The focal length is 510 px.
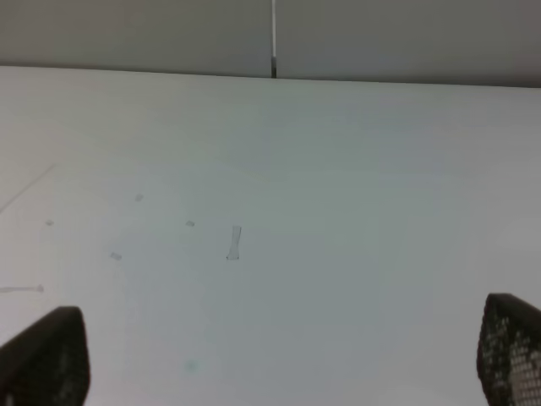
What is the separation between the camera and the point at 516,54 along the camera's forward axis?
2.234 feet

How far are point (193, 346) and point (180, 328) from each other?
2.0 cm

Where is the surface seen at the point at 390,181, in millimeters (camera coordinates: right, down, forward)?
(126, -26, 549)

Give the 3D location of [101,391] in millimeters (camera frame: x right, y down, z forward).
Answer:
(-126, 137, 384)

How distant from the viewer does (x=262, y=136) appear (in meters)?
0.61

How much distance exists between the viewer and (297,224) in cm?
50.2

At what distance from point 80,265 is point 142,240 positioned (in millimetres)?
57

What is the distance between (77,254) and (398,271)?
291mm

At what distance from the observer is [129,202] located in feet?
1.70

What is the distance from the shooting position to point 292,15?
0.67 meters

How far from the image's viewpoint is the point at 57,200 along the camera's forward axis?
519 millimetres

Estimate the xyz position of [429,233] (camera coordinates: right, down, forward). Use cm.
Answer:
(15.1, 2.6, 49.5)

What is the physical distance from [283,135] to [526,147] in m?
0.28

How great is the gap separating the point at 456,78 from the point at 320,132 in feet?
0.77

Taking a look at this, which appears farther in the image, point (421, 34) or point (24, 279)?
point (421, 34)

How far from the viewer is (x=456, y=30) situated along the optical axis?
0.67 meters

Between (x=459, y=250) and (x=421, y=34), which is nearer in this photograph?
(x=459, y=250)

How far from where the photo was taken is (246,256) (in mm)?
473

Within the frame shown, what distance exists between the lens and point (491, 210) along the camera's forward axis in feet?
1.70

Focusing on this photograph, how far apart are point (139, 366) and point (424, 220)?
29.6cm

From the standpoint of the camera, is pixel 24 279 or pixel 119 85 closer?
pixel 24 279
